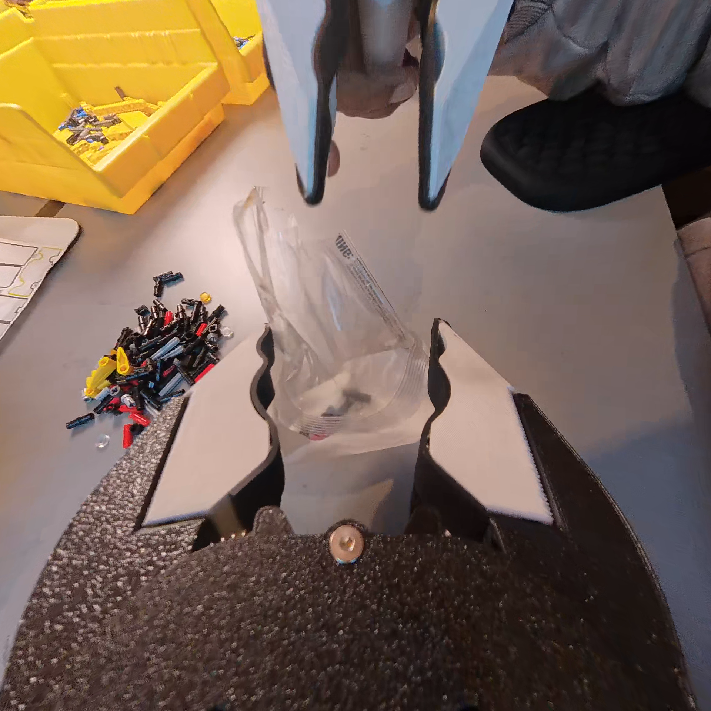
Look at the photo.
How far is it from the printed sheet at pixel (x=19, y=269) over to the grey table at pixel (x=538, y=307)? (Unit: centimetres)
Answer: 45.3
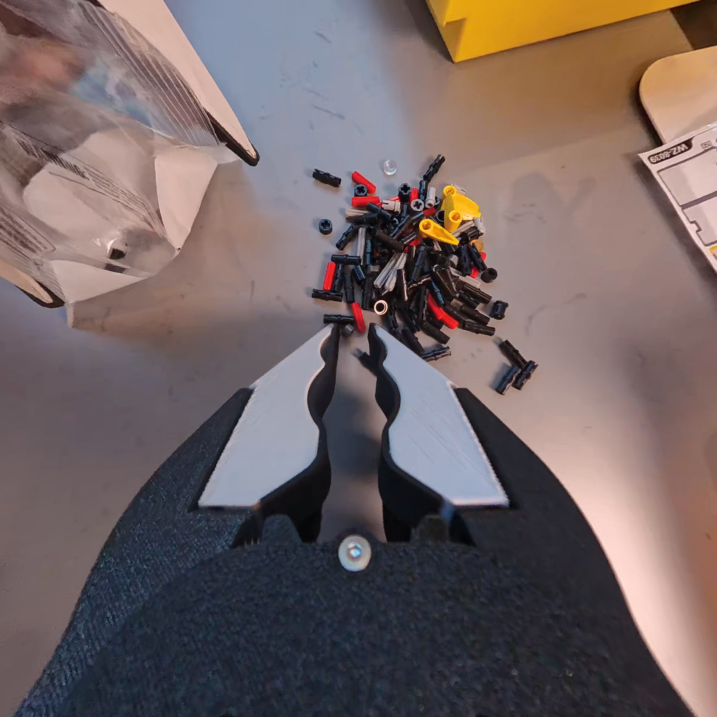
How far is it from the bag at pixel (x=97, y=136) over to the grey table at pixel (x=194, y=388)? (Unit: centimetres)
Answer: 10.8
